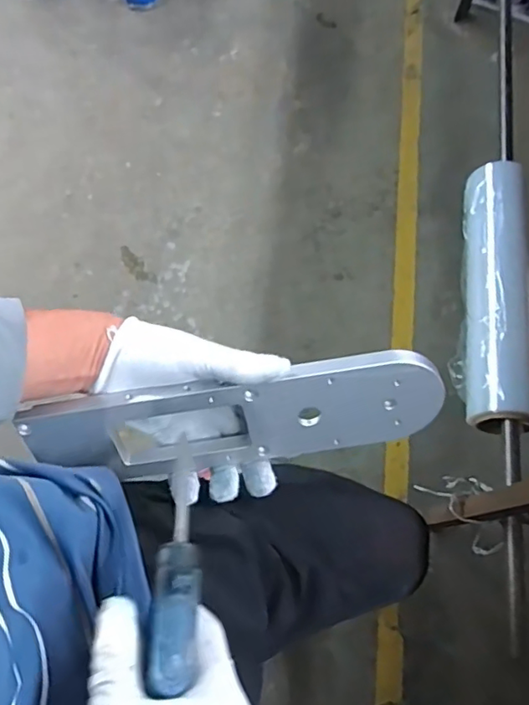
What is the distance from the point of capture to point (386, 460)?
0.954 m

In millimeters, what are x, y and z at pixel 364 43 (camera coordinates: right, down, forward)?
(212, -653, 1204)

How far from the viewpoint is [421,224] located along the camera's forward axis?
1092 millimetres

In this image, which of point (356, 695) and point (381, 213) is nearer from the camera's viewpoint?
point (356, 695)

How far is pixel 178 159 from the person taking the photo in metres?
1.127

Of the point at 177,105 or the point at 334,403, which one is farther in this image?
the point at 177,105

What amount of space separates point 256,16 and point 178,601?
1.288 meters

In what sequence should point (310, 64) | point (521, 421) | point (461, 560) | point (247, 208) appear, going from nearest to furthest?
point (521, 421)
point (461, 560)
point (247, 208)
point (310, 64)

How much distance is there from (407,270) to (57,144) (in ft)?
2.418

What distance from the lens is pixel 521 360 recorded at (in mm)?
794

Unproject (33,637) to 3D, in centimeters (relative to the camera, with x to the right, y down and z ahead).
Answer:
(-13.1, 16.1, 31.3)

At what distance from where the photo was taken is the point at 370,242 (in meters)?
1.078

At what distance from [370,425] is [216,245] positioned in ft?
2.360

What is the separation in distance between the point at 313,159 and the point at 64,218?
500mm

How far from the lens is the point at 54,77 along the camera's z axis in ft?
3.934

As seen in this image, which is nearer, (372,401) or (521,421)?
(372,401)

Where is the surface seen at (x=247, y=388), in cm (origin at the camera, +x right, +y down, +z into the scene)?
(-1.2, 2.6, 39.4)

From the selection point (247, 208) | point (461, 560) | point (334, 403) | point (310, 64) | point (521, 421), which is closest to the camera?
point (334, 403)

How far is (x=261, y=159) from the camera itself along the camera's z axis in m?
1.126

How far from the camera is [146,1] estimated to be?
1.227 metres

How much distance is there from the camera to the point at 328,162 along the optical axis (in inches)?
44.41

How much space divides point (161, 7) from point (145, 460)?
1172mm

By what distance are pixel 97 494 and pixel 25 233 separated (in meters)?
0.837
